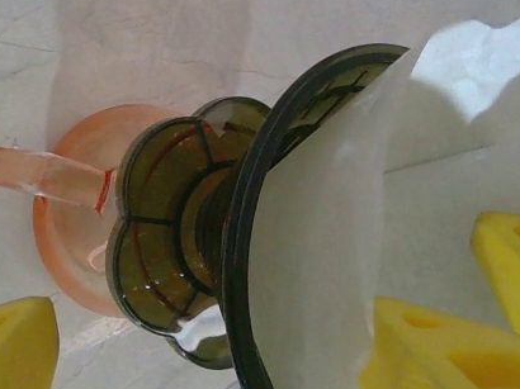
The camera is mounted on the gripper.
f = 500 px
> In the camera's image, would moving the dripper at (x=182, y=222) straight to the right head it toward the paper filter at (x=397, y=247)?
yes
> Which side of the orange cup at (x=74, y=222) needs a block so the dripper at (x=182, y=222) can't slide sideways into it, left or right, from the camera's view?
right
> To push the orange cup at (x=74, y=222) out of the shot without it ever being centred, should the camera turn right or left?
right
